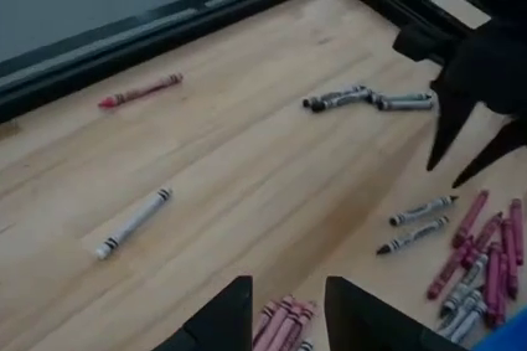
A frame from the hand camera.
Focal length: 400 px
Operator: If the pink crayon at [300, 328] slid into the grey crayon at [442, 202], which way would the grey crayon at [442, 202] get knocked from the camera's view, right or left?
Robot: Right.
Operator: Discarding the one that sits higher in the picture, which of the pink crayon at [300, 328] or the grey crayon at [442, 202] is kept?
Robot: The pink crayon.
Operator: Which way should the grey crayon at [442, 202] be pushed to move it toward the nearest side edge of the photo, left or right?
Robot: Right.
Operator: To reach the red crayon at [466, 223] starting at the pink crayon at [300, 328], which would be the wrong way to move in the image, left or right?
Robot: Left.
